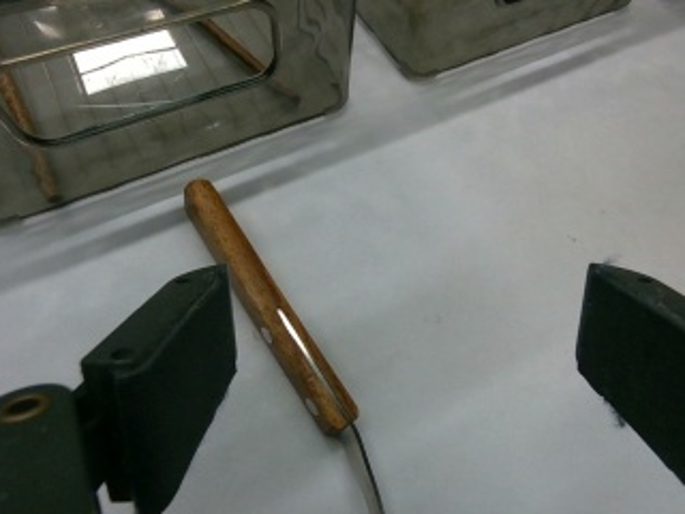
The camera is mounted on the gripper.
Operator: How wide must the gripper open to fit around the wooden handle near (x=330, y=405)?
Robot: Maybe 0.5 in.
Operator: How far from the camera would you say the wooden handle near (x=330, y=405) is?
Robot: It's roughly 5.4 in from the lens.
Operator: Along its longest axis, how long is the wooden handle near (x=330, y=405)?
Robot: Best guess, 3.8 in.
